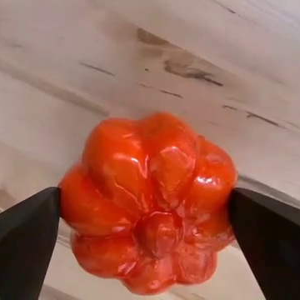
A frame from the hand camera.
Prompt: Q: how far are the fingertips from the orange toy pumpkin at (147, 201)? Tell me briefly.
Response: Straight-line range from the fingertips to the orange toy pumpkin at (147, 201): 0.4in.

